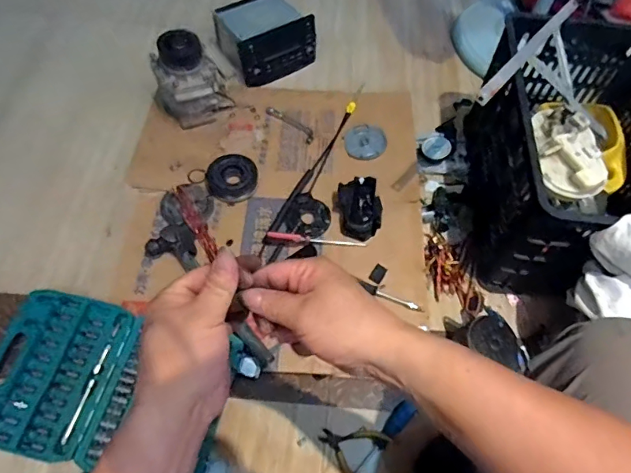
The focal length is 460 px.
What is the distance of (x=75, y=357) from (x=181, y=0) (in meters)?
1.15

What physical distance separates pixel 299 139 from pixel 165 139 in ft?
1.02

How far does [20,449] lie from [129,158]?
603 mm

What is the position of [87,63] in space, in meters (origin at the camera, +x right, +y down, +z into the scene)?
(-0.601, -0.459, 1.231)

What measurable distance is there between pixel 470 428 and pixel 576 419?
0.07m

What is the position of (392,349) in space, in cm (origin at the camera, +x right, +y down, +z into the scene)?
(5.4, 7.9, 31.6)

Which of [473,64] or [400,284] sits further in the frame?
[473,64]

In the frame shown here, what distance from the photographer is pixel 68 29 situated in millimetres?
1283

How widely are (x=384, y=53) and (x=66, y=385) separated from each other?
3.564 ft

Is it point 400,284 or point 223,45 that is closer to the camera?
point 400,284

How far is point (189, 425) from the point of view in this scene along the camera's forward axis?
0.30 meters

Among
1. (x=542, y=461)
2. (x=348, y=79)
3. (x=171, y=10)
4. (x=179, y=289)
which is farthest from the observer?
(x=171, y=10)

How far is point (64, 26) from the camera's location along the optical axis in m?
1.29

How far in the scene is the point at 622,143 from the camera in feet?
3.19

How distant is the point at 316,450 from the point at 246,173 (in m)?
0.57

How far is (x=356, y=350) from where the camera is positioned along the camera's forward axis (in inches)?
12.57

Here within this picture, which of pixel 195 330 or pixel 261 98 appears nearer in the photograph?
pixel 195 330

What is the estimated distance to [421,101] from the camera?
117.0 centimetres

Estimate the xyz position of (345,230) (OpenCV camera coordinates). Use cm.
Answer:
(6.3, -1.2, 93.1)

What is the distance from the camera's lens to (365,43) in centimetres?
127.9

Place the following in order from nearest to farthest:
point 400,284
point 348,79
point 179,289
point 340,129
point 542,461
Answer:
point 542,461
point 179,289
point 400,284
point 340,129
point 348,79

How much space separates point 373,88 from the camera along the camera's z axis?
3.905 ft

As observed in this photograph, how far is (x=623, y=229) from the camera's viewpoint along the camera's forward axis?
640 millimetres
